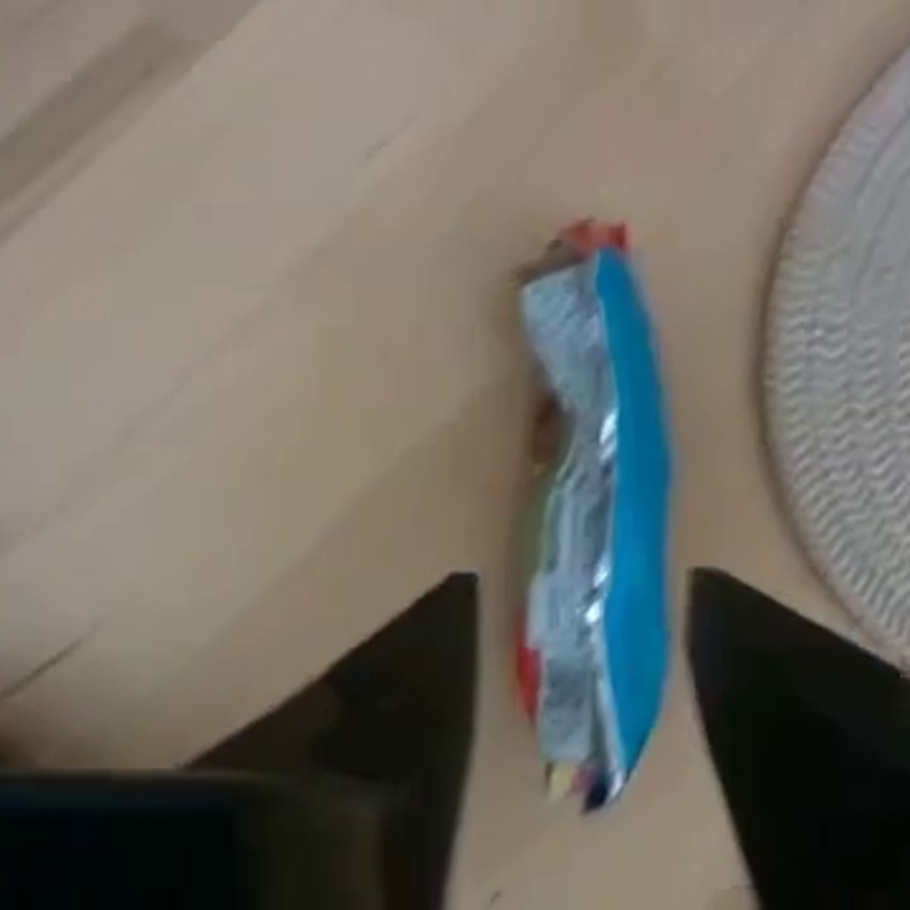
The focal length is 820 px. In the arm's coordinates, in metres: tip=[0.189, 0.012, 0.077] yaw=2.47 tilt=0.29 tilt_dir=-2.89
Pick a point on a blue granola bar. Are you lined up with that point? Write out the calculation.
Blue granola bar: pixel (590, 516)
Going straight down, the gripper lands at: (454, 490)
Offset right in the picture ≈ 0.027 m
Offset up in the picture ≈ -0.002 m
Picture right, in the arm's axes = (cos(yaw), sin(yaw)) = (cos(2.47), sin(2.47)) = (-0.783, 0.622)
Picture up, in the arm's axes = (-sin(yaw), cos(yaw)) = (-0.622, -0.783)
Move = offset right × picture right + offset up × picture up = 0.027 × (-0.783, 0.622) + (-0.002) × (-0.622, -0.783) = (-0.020, 0.018) m
Target = tip + move = (0.189, 0.012) + (-0.020, 0.018) = (0.169, 0.030) m
Length of the move = √((-0.020)² + 0.018²) = 0.027 m
Lined up (within 0.02 m)? 0.027 ≥ 0.02, so no
